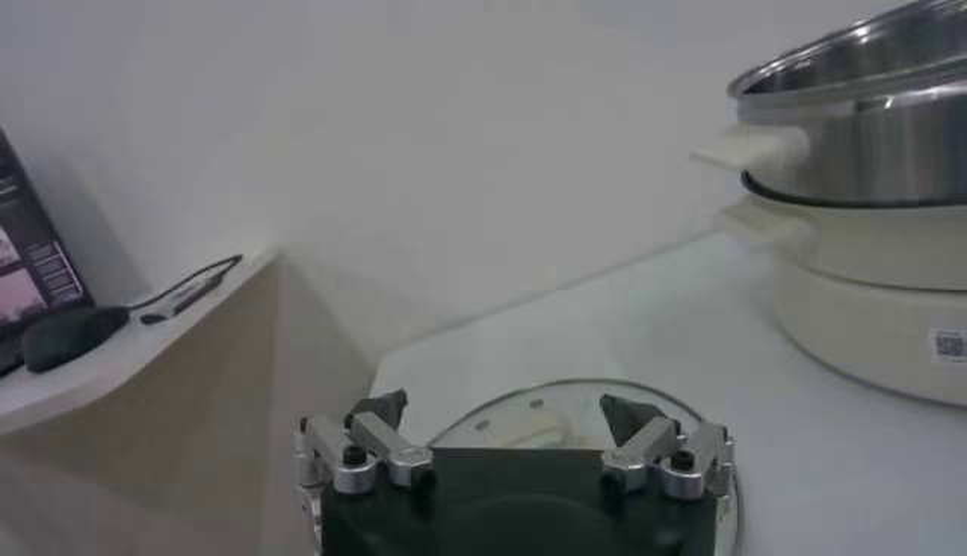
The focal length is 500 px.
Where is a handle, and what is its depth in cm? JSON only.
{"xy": [757, 150], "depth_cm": 31.8}
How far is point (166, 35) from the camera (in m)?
0.59
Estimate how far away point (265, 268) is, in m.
0.70
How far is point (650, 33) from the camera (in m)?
0.59
